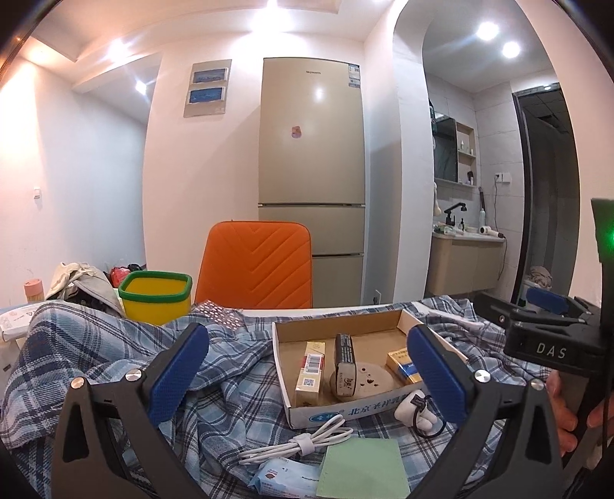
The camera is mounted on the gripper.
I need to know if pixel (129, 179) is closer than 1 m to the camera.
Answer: no
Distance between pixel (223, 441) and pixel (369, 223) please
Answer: 1.64 m
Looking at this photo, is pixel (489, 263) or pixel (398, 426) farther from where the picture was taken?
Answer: pixel (489, 263)
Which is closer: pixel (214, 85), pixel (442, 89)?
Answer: pixel (214, 85)
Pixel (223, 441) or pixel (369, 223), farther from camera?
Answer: pixel (369, 223)
